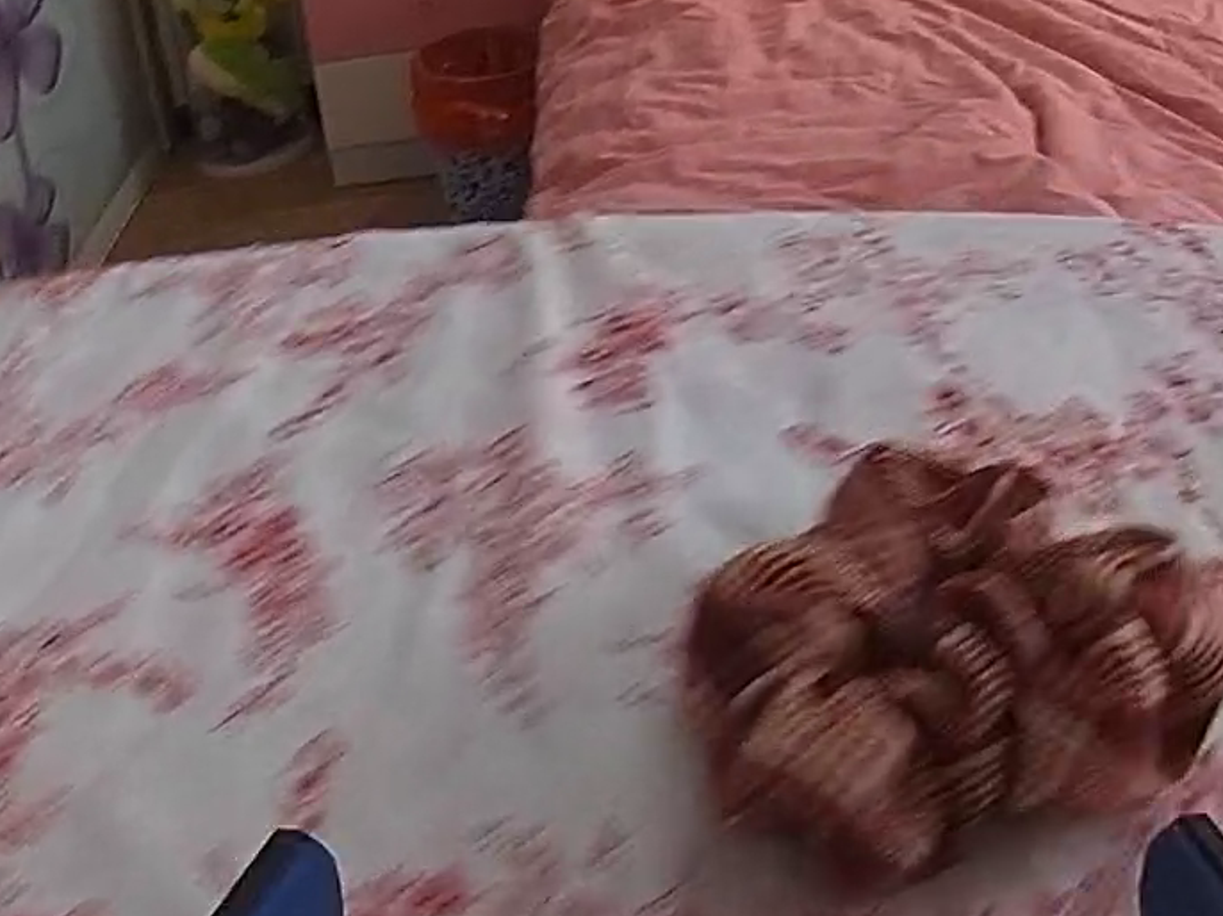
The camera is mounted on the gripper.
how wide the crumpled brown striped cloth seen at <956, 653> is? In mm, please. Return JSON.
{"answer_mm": 80}
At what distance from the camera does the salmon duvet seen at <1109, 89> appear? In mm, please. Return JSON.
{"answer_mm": 1074}
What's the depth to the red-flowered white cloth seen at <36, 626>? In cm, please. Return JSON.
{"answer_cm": 19.9}
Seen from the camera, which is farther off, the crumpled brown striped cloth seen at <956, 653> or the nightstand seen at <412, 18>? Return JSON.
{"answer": "nightstand"}
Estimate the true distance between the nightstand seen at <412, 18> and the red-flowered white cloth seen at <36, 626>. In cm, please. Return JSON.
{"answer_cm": 168.3}
